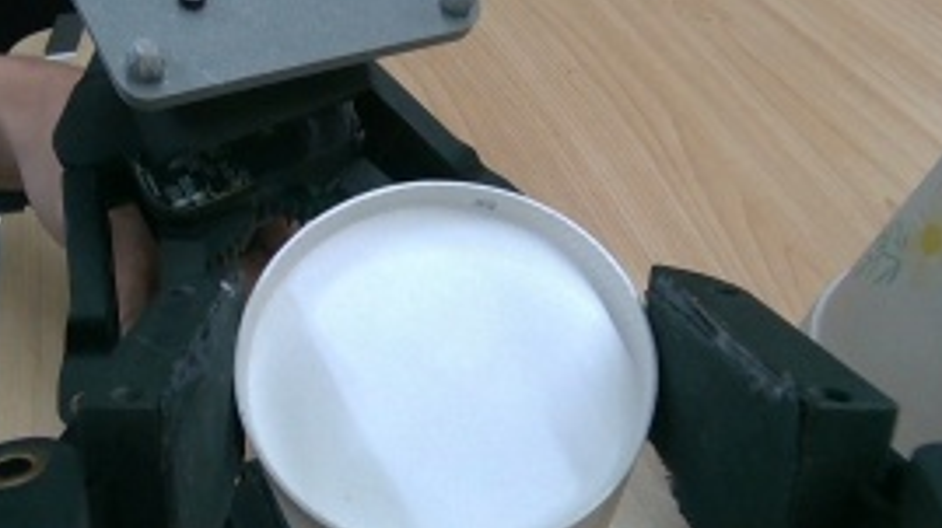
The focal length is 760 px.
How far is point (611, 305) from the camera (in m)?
0.09
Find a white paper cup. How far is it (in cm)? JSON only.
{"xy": [446, 354], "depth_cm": 8.8}
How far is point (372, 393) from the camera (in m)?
0.09
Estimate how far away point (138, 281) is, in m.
0.18
